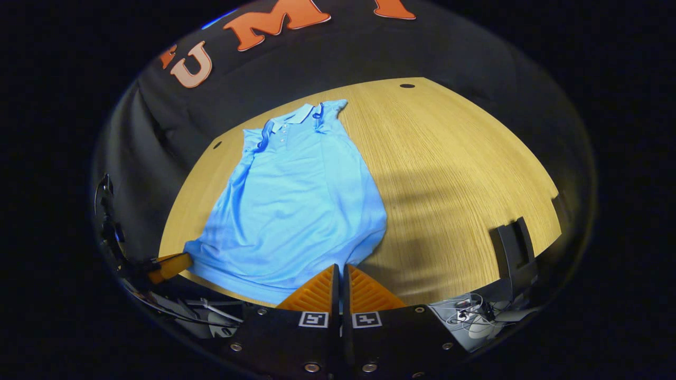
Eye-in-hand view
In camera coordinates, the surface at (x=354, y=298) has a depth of 9 centimeters.
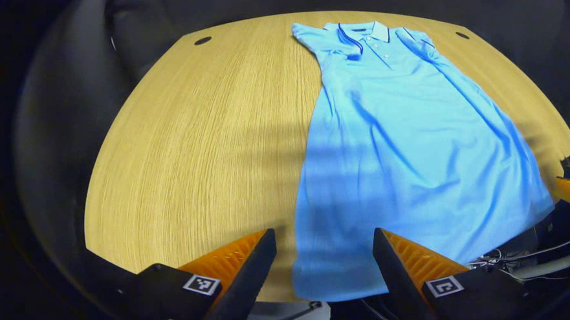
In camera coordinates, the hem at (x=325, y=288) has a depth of 16 centimeters.
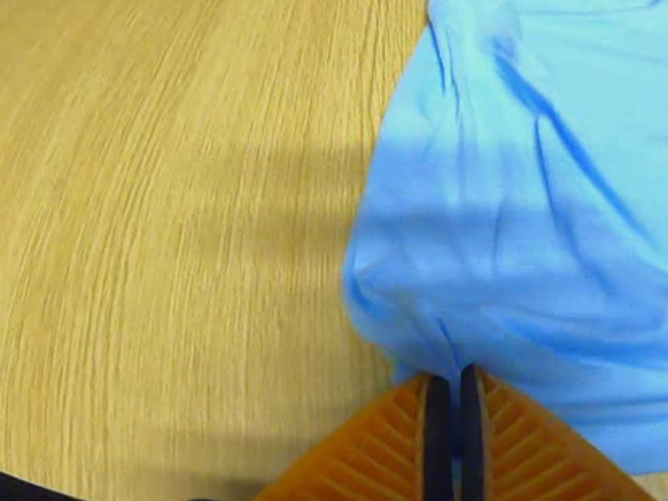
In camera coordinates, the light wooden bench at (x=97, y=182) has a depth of 26 centimeters.
